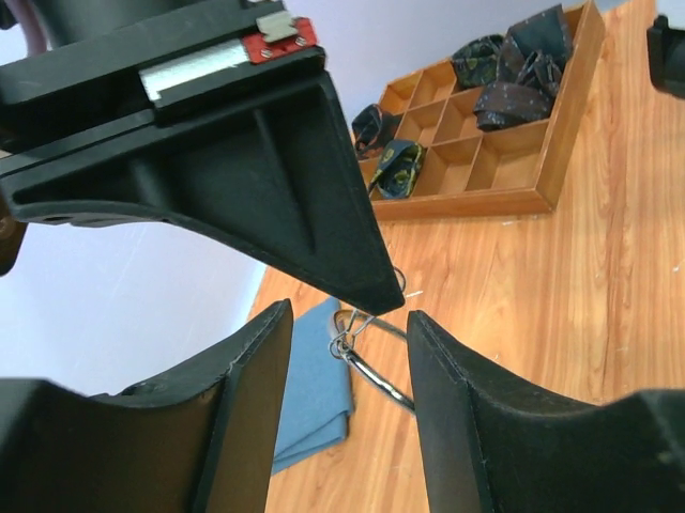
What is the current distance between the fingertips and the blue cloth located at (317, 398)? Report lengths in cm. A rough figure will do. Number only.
45
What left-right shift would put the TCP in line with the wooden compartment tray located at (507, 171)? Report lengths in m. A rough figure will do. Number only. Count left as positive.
-0.19
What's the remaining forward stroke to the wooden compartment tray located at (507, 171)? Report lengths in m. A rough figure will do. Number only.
0.34
